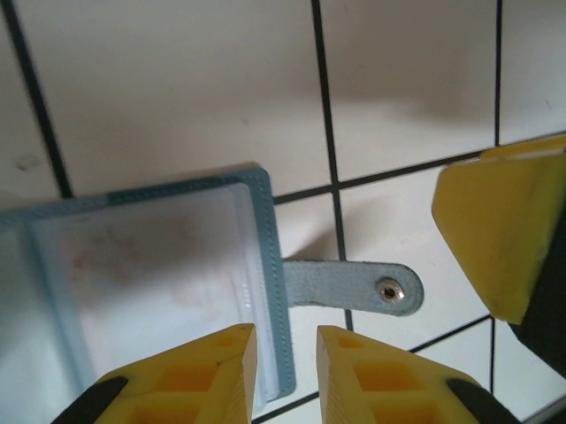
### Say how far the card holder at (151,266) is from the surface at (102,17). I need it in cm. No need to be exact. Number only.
8

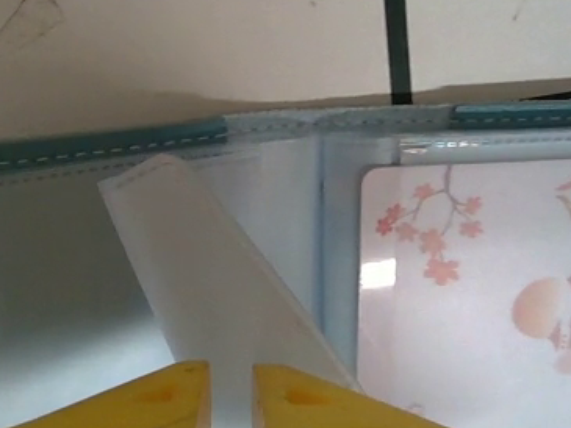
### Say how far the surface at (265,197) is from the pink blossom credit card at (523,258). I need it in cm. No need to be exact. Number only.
5

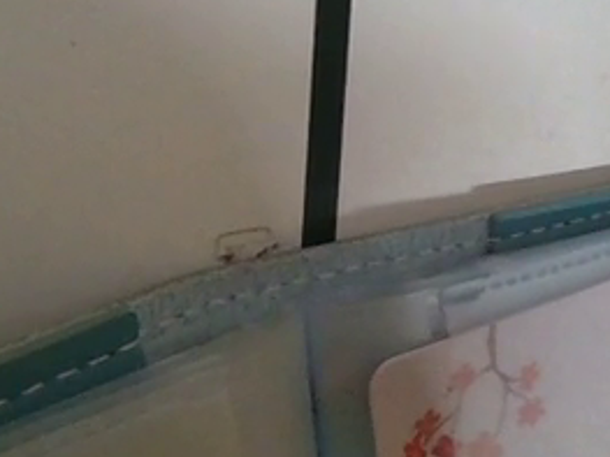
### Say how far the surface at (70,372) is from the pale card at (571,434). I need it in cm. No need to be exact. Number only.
6

